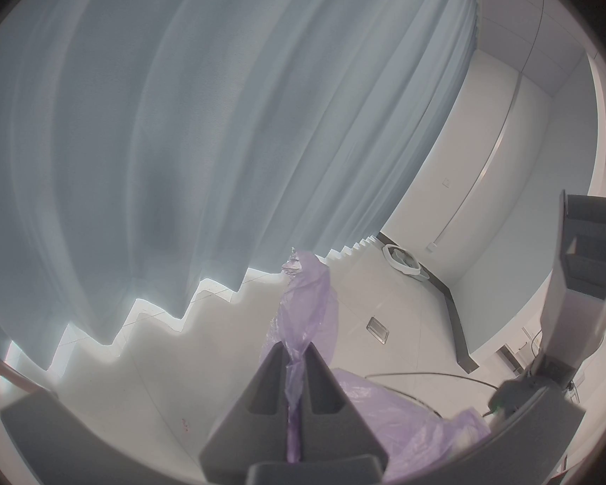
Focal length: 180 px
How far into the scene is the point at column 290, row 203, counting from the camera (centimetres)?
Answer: about 55.0 cm
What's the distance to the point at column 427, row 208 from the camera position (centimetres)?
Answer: about 169.9 cm
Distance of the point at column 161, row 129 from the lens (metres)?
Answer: about 0.198 m
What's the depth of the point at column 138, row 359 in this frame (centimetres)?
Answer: about 28.1 cm
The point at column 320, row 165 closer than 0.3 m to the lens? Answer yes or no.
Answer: no
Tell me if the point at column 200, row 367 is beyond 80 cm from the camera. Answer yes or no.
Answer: no
